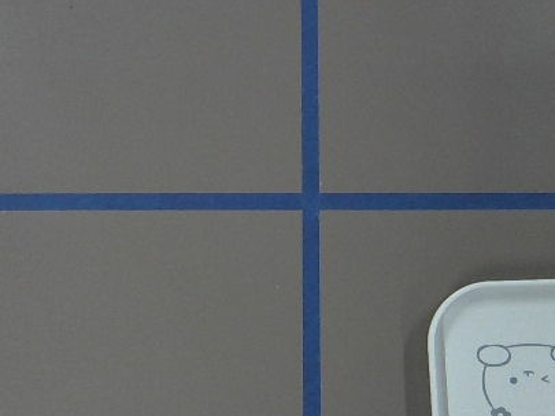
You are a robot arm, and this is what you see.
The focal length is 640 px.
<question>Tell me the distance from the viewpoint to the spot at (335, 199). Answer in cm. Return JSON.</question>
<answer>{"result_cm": 37.1}</answer>
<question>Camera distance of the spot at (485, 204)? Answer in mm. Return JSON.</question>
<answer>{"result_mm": 370}</answer>
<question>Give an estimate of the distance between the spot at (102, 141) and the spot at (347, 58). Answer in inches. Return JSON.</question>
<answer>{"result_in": 6.0}</answer>
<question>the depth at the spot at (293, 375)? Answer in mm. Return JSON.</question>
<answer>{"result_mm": 359}</answer>
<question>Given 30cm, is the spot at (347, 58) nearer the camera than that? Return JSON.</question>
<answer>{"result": false}</answer>
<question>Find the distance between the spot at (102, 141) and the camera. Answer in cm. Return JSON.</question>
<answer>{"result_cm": 37.4}</answer>
